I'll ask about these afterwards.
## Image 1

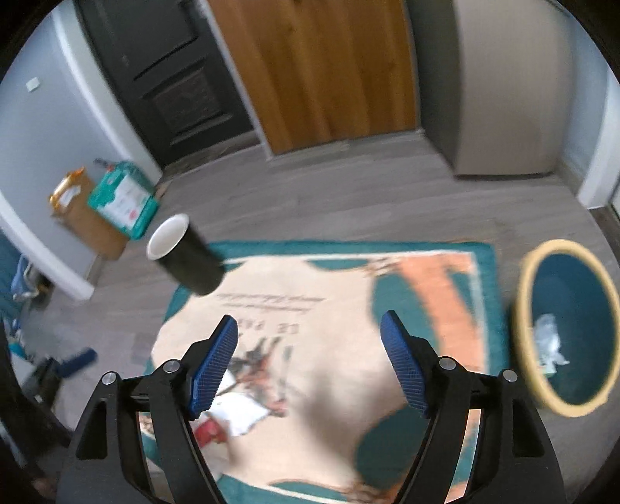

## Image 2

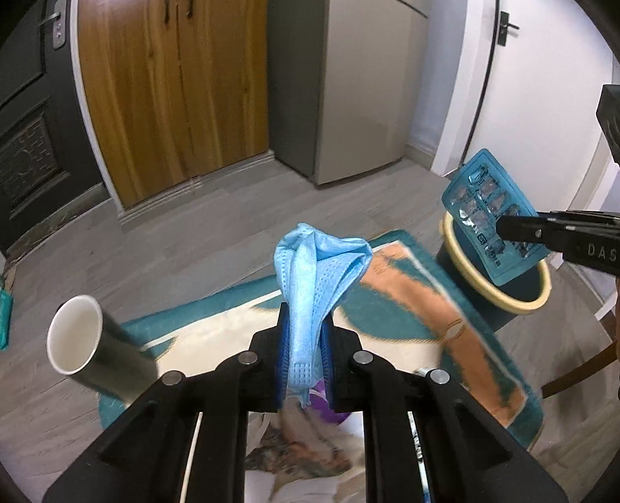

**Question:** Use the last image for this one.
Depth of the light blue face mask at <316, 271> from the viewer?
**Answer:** about 0.112 meters

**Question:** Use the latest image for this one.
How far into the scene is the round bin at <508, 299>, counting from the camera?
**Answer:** about 0.267 meters

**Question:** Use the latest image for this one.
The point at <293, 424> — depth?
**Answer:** about 0.202 meters

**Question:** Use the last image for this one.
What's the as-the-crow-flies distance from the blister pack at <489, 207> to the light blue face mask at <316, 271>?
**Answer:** about 0.148 meters

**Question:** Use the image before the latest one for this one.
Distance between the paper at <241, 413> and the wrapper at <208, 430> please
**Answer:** about 0.055 meters

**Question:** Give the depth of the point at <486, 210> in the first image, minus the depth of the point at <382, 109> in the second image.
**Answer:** -0.200 meters

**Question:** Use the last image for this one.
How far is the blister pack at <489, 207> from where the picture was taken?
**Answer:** about 0.152 meters

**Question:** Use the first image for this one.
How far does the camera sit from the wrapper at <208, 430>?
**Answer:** about 0.217 meters

